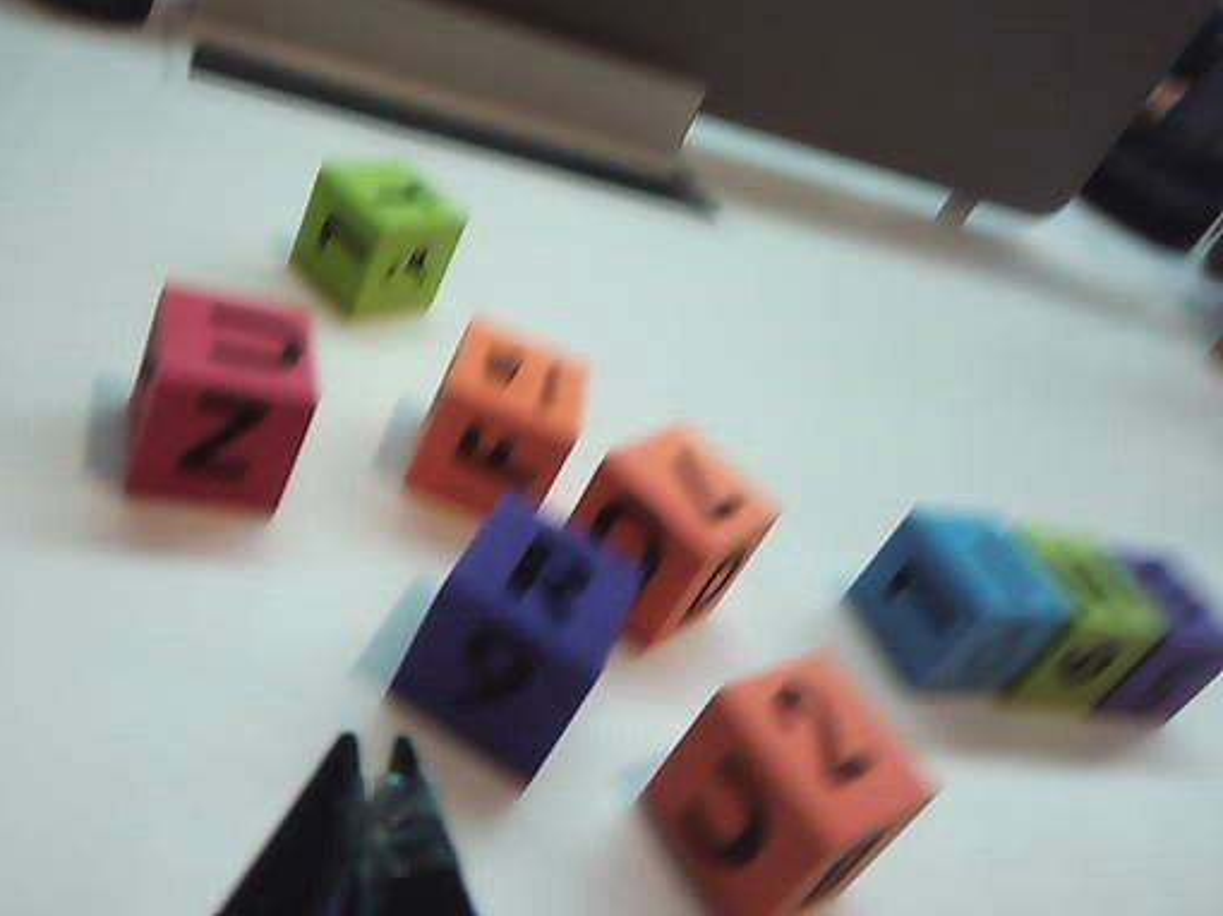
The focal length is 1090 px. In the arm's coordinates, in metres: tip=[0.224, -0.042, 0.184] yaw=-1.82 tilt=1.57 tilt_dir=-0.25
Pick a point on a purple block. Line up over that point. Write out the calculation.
Purple block: pixel (521, 627)
Spot straight below the gripper: below the picture
Gap right in the picture: about 0.063 m
Gap up in the picture: about 0.163 m
Picture right, in the arm's axes = (cos(yaw), sin(yaw)) = (cos(-1.82), sin(-1.82)) = (-0.247, -0.969)
Picture up, in the arm's axes = (-sin(yaw), cos(yaw)) = (0.969, -0.247)
Move = gap right * picture right + gap up * picture up = 0.063 * (-0.247, -0.969) + 0.163 * (0.969, -0.247) = (0.142, -0.101) m
New position = tip + move = (0.224, -0.042) + (0.142, -0.101) = (0.366, -0.143) m
Distance to move = sqrt(0.142^2 + (-0.101)^2) = 0.174 m
Lined up before moving (within 0.02 m)? 0.174 >= 0.02, so no
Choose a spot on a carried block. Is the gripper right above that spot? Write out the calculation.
Carried block: pixel (224, 399)
Spot straight below the gripper: below the picture
Gap right in the picture: about -0.035 m
Gap up in the picture: about 0.223 m
Picture right, in the arm's axes = (cos(yaw), sin(yaw)) = (cos(-1.82), sin(-1.82)) = (-0.247, -0.969)
Picture up, in the arm's axes = (-sin(yaw), cos(yaw)) = (0.969, -0.247)
Move = gap right * picture right + gap up * picture up = -0.035 * (-0.247, -0.969) + 0.223 * (0.969, -0.247) = (0.225, -0.021) m
New position = tip + move = (0.224, -0.042) + (0.225, -0.021) = (0.449, -0.063) m
Distance to move = sqrt(0.225^2 + (-0.021)^2) = 0.226 m
Lined up (within 0.02 m)? 0.226 >= 0.02, so no
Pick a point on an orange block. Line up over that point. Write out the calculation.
Orange block: pixel (787, 782)
Spot straight below the gripper: below the picture
Gap right in the picture: about 0.141 m
Gap up in the picture: about 0.138 m
Picture right, in the arm's axes = (cos(yaw), sin(yaw)) = (cos(-1.82), sin(-1.82)) = (-0.247, -0.969)
Picture up, in the arm's axes = (-sin(yaw), cos(yaw)) = (0.969, -0.247)
Move = gap right * picture right + gap up * picture up = 0.141 * (-0.247, -0.969) + 0.138 * (0.969, -0.247) = (0.099, -0.171) m
New position = tip + move = (0.224, -0.042) + (0.099, -0.171) = (0.323, -0.213) m
Distance to move = sqrt(0.099^2 + (-0.171)^2) = 0.198 m
Lined up before moving (within 0.02 m)? 0.198 >= 0.02, so no
